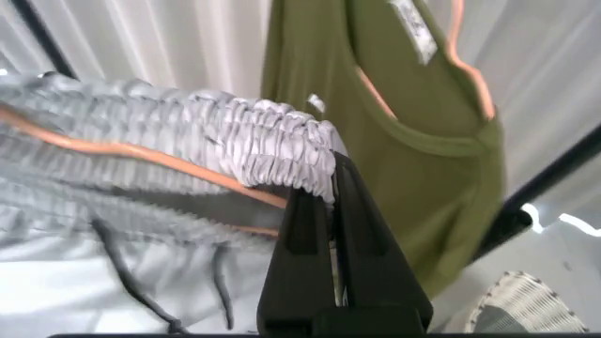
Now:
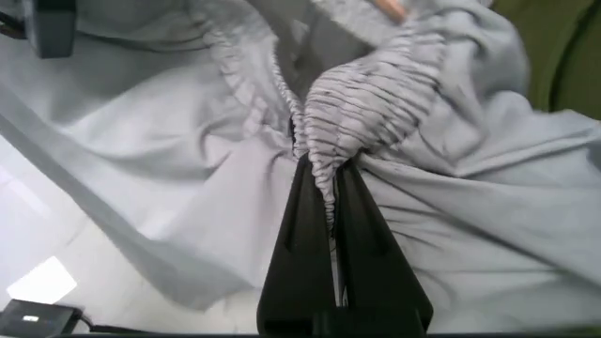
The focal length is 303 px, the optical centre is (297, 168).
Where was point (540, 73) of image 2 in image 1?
[333, 14]
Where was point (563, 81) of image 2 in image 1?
[352, 18]
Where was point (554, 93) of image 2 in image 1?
[349, 33]
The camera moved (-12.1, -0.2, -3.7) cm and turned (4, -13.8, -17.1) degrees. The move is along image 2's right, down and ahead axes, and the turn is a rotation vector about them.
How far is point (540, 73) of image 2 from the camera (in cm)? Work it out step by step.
Match in image 1: (333, 14)
Lens distortion: too large to triangulate
Depth ≈ 32.5 cm
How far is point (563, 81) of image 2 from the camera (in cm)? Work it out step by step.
Match in image 1: (352, 18)
Lens distortion: too large to triangulate
Depth ≈ 30.4 cm
